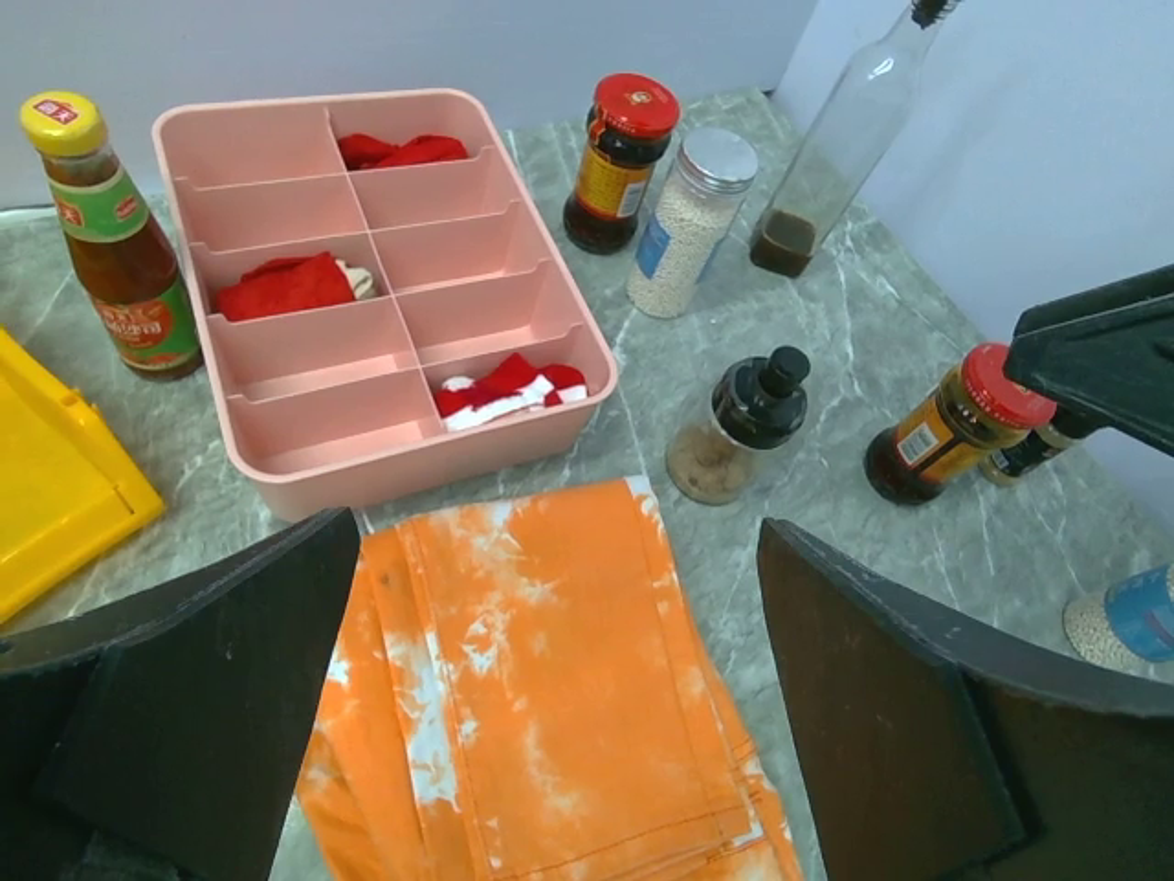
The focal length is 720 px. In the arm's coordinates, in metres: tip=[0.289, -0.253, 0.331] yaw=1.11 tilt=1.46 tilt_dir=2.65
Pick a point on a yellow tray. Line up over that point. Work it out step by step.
Yellow tray: at (92, 514)
Where the gripper would land: (447, 756)
Gap right in the picture ~ -0.207 m
Gap up in the picture ~ 0.109 m
Picture right, in the arm's axes = (cos(yaw), sin(yaw)) = (cos(1.11), sin(1.11)) = (0.445, 0.896)
Picture up, in the arm's axes = (-sin(yaw), cos(yaw)) = (-0.896, 0.445)
Move = gap right * picture right + gap up * picture up = -0.207 * (0.445, 0.896) + 0.109 * (-0.896, 0.445) = (-0.190, -0.137) m
New position = tip + move = (0.289, -0.253) + (-0.190, -0.137) = (0.099, -0.390) m
Length of the move = sqrt((-0.190)**2 + (-0.137)**2) = 0.234 m
Already lined up (within 0.02 m)? 0.234 >= 0.02, so no
